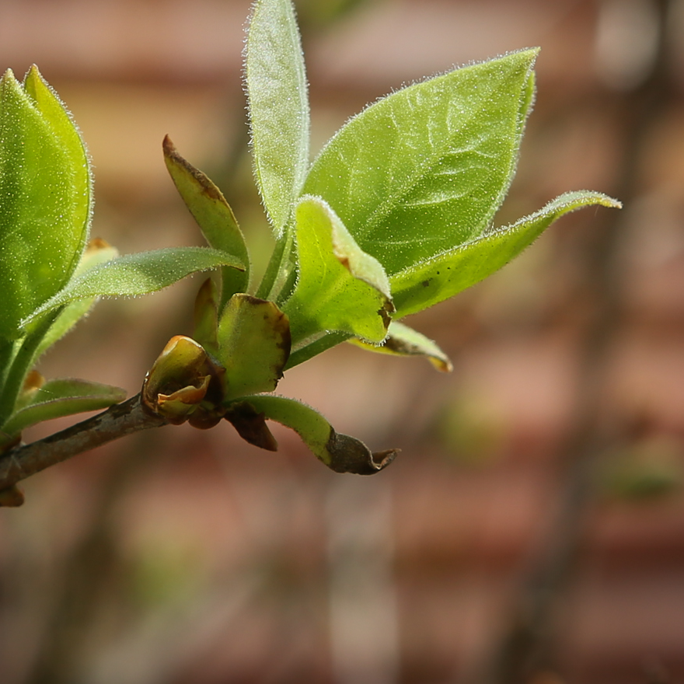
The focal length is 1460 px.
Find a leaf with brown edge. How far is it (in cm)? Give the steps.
Position in the image: (211, 216)
Edges: (167, 136), (247, 288)
Size in pixels = sqrt((247 - 167)**2 + (288 - 136)**2) = 172 px
Real size ~ 1.7 cm
Distance = focal length * real size / size in pixels = 1460 * 1.7 / 172 = 14.4 cm
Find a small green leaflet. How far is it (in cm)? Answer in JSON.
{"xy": [13, 212], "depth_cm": 13.9}
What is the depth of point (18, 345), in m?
0.148
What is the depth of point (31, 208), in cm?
13.8
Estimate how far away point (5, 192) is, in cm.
13.8
